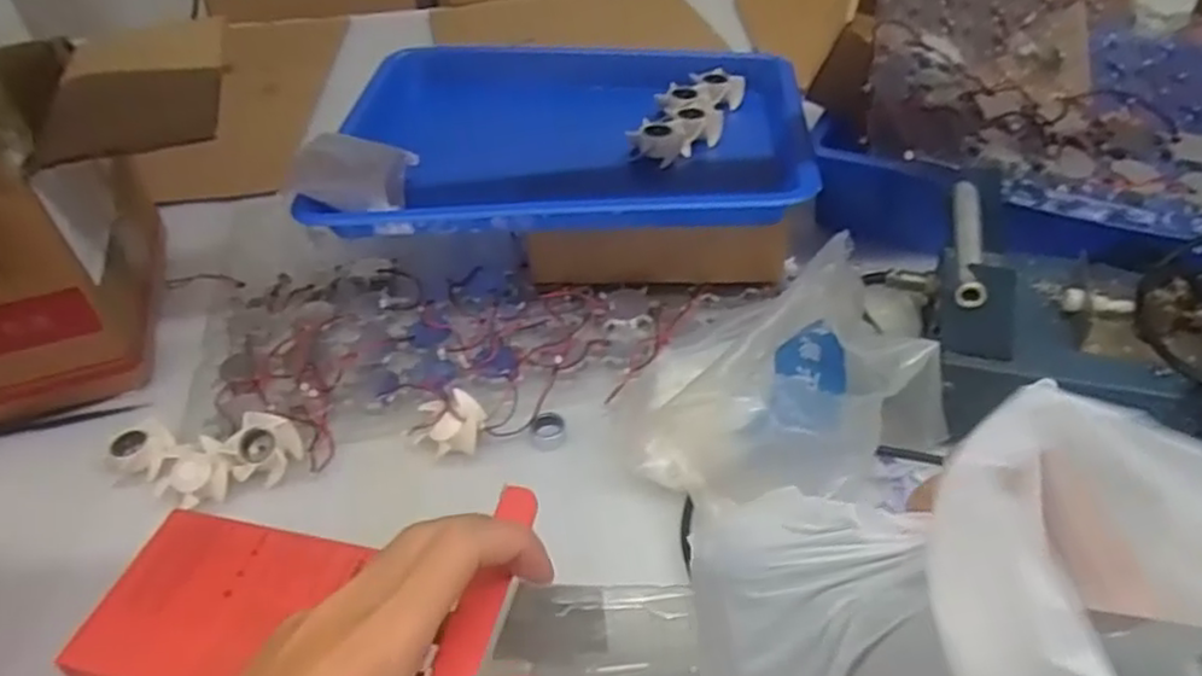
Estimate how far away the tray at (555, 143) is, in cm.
59.7
